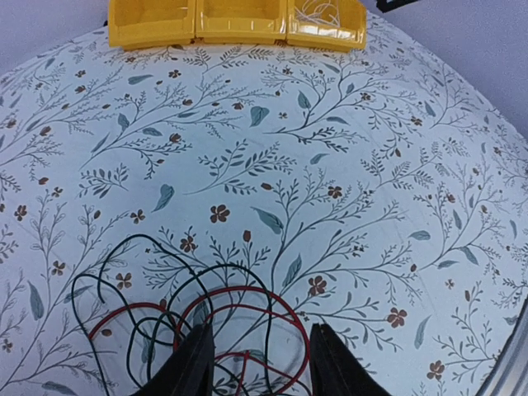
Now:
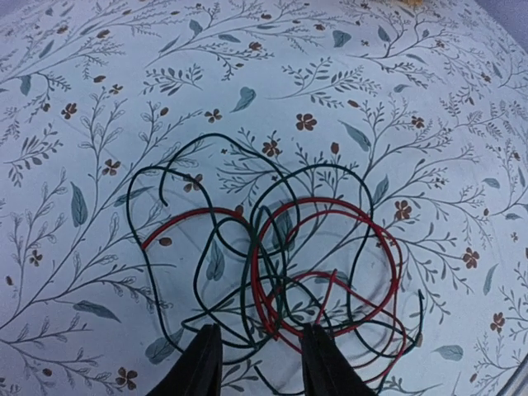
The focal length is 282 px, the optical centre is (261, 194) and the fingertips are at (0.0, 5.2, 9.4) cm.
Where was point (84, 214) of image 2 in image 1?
[41, 309]
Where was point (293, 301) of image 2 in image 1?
[216, 377]
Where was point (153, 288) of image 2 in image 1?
[100, 371]
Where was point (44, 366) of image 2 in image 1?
out of view
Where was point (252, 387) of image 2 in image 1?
out of view
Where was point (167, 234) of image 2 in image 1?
[107, 326]
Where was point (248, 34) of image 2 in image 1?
[169, 125]
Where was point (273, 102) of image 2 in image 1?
[189, 197]
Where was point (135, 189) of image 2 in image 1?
[78, 288]
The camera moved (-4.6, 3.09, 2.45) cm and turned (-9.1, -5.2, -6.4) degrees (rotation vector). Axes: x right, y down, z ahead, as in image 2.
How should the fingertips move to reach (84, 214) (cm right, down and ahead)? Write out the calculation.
Match in image 1: (41, 309)
Lens distortion: too large to triangulate
Estimated depth ≈ 16.5 cm
Right of the camera ≈ -12.0 cm
Down from the camera ≈ 1.4 cm
From the fingertips = (right, down, depth) − fingertips = (-12.0, 1.4, 16.5) − (0.0, 5.2, 9.4) = (-12.0, -3.8, 7.1) cm
Would closing now pinch that exact spot? no
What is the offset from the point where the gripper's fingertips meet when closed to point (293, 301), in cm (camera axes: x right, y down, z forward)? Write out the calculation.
Match in image 1: (216, 377)
Lens distortion: too large to triangulate
Estimated depth ≈ 15.7 cm
Right of the camera ≈ 1.9 cm
Down from the camera ≈ 6.3 cm
From the fingertips = (right, down, depth) − fingertips = (1.9, 6.3, 15.7) − (0.0, 5.2, 9.4) = (1.9, 1.1, 6.3) cm
Would closing now pinch that exact spot? no
